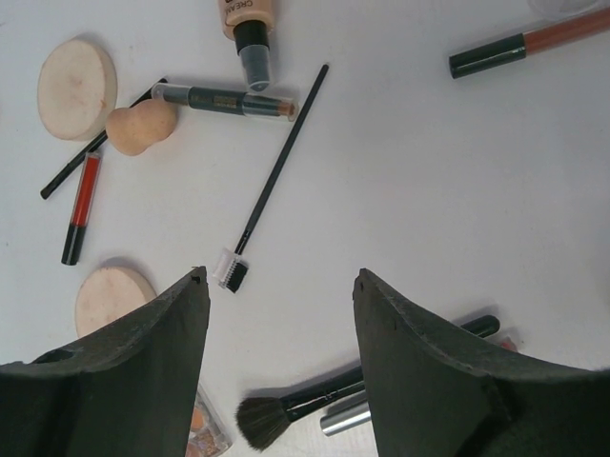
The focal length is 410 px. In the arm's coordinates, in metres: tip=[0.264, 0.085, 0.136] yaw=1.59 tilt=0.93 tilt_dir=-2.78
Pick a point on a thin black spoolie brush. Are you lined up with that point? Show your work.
Thin black spoolie brush: pixel (233, 267)
Spot straight below the gripper: (365, 247)
Offset right in the image ≈ -0.099 m
Offset up in the image ≈ -0.017 m
Image right, in the arm's axes = (cos(yaw), sin(yaw)) = (cos(1.59), sin(1.59)) = (-0.019, 1.000)
Image up, in the arm's axes = (-sin(yaw), cos(yaw)) = (-1.000, -0.019)
Move = offset right × image right + offset up × image up = -0.099 × (-0.019, 1.000) + (-0.017) × (-1.000, -0.019) = (0.019, -0.099) m
Target = tip + move = (0.264, 0.085) + (0.019, -0.099) = (0.283, -0.014) m
Length of the move = √(0.019² + (-0.099)²) = 0.101 m
Lined up (within 0.02 m)? 0.101 ≥ 0.02, so no
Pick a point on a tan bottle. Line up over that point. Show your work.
Tan bottle: pixel (241, 29)
Spot straight below the gripper: (365, 247)
Offset right in the image ≈ -0.079 m
Offset up in the image ≈ 0.147 m
Image right, in the arm's axes = (cos(yaw), sin(yaw)) = (cos(1.59), sin(1.59)) = (-0.019, 1.000)
Image up, in the arm's axes = (-sin(yaw), cos(yaw)) = (-1.000, -0.019)
Move = offset right × image right + offset up × image up = -0.079 × (-0.019, 1.000) + 0.147 × (-1.000, -0.019) = (-0.145, -0.082) m
Target = tip + move = (0.264, 0.085) + (-0.145, -0.082) = (0.119, 0.003) m
Length of the move = √((-0.145)² + (-0.082)²) = 0.167 m
Lined up before the move (within 0.02 m)? 0.167 ≥ 0.02, so no
